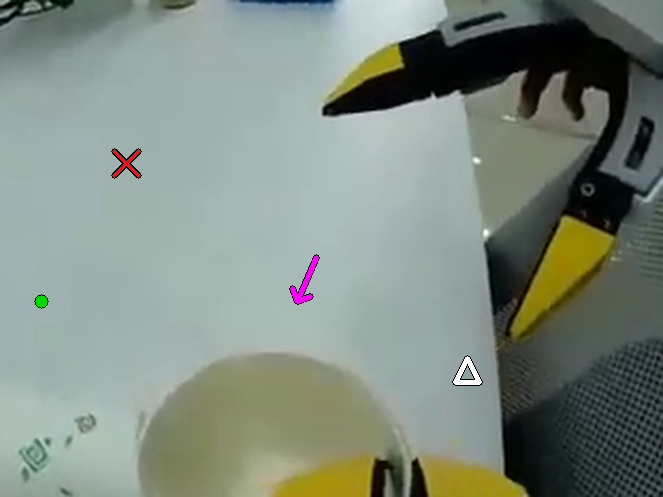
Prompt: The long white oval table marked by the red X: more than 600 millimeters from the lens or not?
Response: Nope.

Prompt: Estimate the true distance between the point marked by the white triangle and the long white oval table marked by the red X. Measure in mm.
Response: 308

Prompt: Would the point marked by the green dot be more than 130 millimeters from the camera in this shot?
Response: Yep.

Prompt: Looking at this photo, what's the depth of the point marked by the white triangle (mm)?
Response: 243

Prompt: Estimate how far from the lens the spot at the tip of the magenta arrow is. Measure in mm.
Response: 270

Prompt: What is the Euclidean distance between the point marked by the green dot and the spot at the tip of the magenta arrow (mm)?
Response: 175

